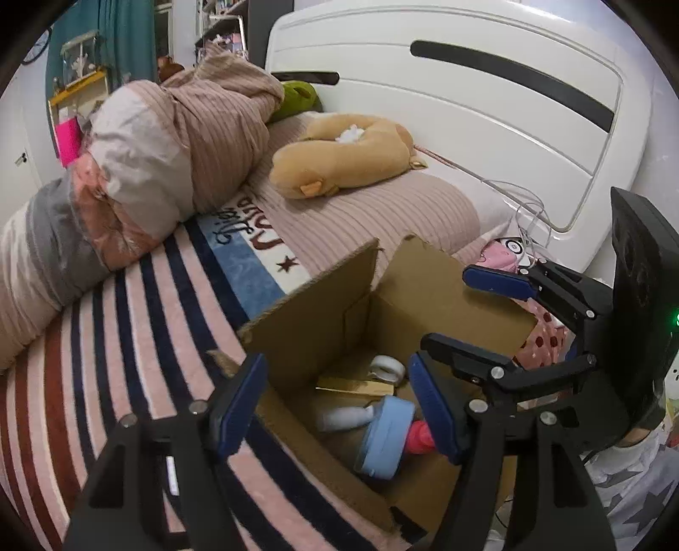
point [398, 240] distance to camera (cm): 35.3
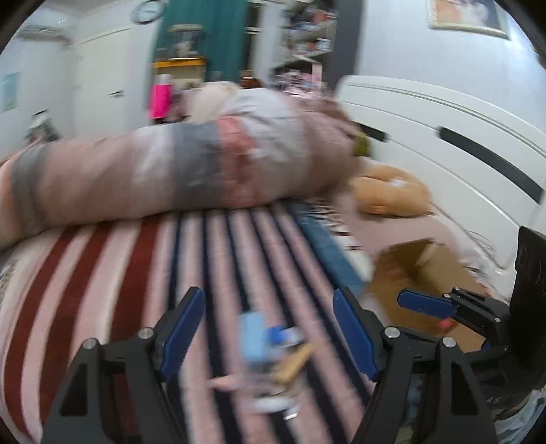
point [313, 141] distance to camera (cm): 60.1
